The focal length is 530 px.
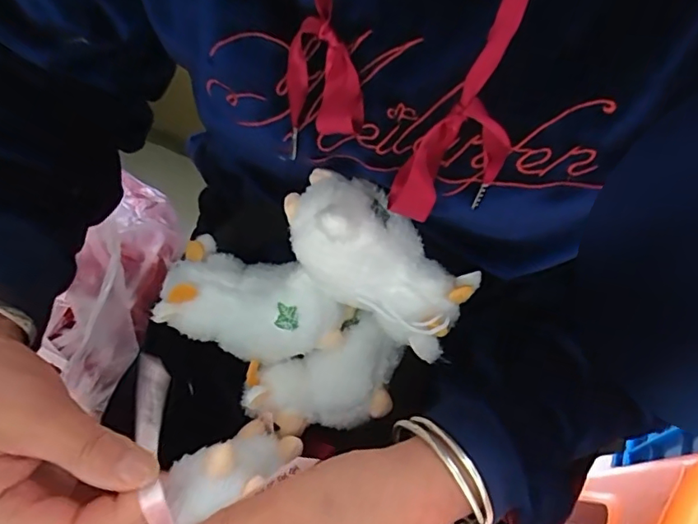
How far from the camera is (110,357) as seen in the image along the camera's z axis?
492 mm

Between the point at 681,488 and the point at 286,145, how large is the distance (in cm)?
44.5

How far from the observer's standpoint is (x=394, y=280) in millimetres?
311

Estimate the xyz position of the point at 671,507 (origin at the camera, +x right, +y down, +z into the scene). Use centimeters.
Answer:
(27.9, 21.2, 43.8)

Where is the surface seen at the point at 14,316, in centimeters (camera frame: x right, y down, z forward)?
(-17.3, 2.8, 28.4)

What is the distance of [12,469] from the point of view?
0.780ft

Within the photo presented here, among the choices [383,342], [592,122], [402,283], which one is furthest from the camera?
[383,342]

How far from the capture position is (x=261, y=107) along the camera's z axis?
29.1 cm

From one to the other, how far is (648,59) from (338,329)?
0.756ft

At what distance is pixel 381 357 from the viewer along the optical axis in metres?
0.357

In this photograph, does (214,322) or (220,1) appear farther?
(214,322)

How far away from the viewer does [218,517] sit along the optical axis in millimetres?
255

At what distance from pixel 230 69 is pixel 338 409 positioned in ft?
0.705

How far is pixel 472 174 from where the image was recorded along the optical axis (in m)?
0.258

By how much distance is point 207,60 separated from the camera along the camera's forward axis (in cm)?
28.7

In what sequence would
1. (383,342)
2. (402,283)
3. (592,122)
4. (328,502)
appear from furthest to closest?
(383,342) → (402,283) → (328,502) → (592,122)

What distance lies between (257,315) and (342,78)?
158mm

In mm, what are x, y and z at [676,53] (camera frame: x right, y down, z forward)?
(125, -80, 193)

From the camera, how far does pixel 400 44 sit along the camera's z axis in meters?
0.237

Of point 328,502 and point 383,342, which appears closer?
point 328,502

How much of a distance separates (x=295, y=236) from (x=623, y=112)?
0.173m

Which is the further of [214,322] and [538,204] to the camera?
[214,322]

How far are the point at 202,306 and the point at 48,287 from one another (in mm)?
86
